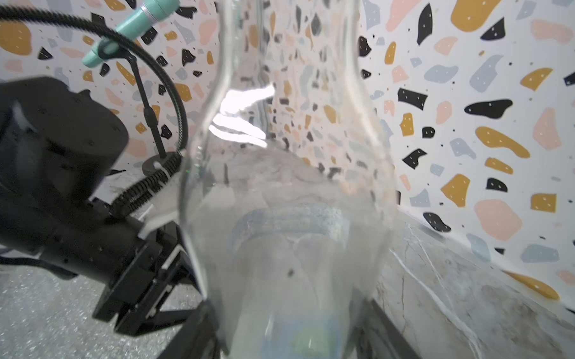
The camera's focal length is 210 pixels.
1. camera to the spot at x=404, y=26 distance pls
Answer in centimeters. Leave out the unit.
35.4
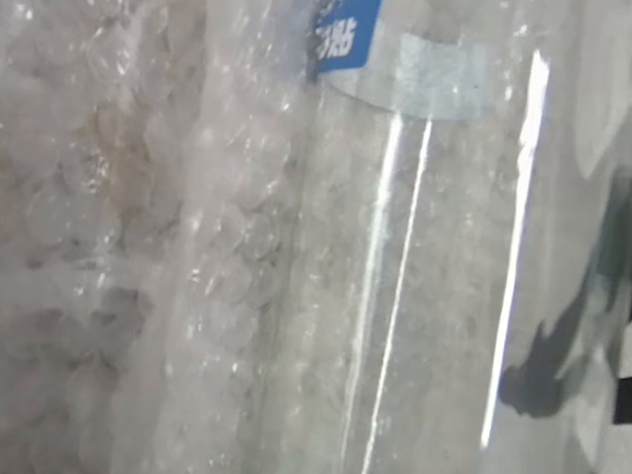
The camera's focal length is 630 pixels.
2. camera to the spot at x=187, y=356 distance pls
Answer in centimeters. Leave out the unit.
13.0
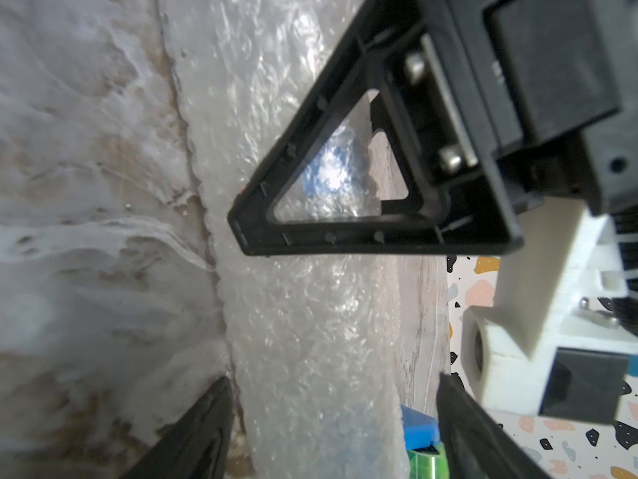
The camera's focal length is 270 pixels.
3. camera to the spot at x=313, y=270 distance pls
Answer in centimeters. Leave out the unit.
9.5
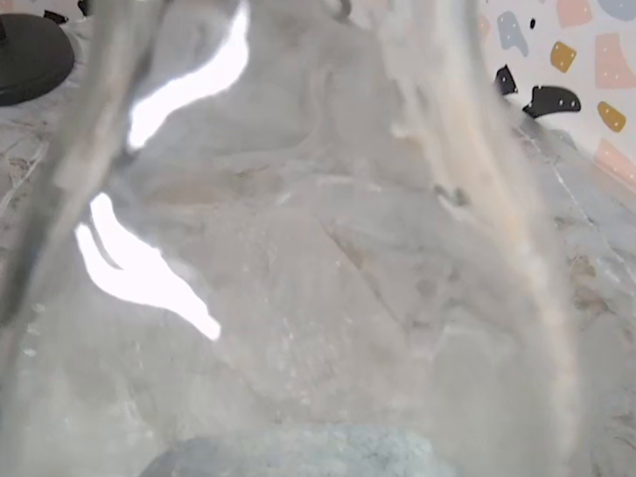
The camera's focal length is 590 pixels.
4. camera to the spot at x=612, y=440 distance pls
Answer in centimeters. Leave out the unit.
32.8
